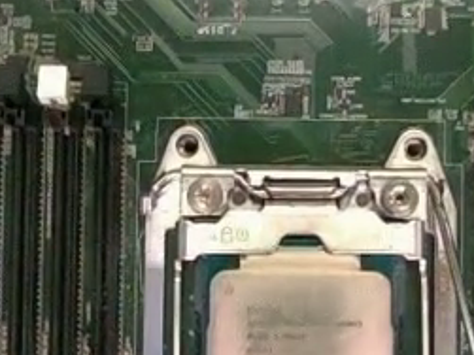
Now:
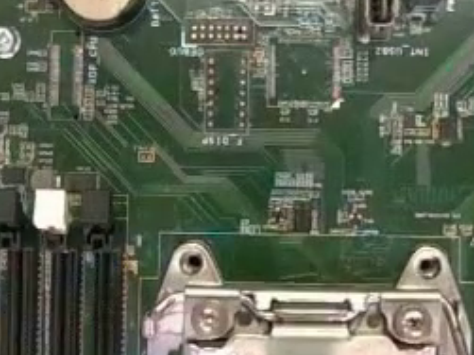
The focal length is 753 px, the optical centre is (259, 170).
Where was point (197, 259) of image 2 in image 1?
[193, 142]
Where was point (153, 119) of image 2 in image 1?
[152, 11]
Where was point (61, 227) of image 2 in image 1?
[63, 103]
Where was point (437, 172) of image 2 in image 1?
[422, 59]
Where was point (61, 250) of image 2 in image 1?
[63, 130]
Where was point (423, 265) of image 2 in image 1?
[410, 147]
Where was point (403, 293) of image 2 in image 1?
[390, 171]
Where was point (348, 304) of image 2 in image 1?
[337, 182]
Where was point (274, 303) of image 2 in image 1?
[266, 180]
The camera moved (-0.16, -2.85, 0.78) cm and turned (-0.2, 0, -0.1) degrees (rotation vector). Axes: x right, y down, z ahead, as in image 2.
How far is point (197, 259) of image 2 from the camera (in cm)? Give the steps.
Match in image 1: (193, 142)
Lens distortion: small
Corrected for the turn = (193, 142) rotated by (0.2, 0, 0.1) degrees = (193, 139)
Shift in y = 139 - 259 = -120 px
Pixels from centre = 139 - 170 = -31 px
Depth = (focal length × move down - pixels from centre × move ahead) / shift = (753 × (-2.85) - (-31) × 0.78) / (-120) = (-2146.05 - (-24.18)) / (-120) = -2121.87 / (-120) = 17.7 cm
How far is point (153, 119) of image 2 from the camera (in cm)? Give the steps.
Match in image 1: (152, 11)
Lens distortion: small
Corrected for the turn = (152, 11) rotated by (0.2, 0, 0.1) degrees = (152, 8)
Shift in y = 8 - 119 = -111 px
Pixels from centre = 8 - 170 = -162 px
Depth = (focal length × move down - pixels from centre × move ahead) / shift = (753 × (-2.85) - (-162) × 0.78) / (-111) = (-2146.05 - (-126.36)) / (-111) = -2019.69 / (-111) = 18.2 cm
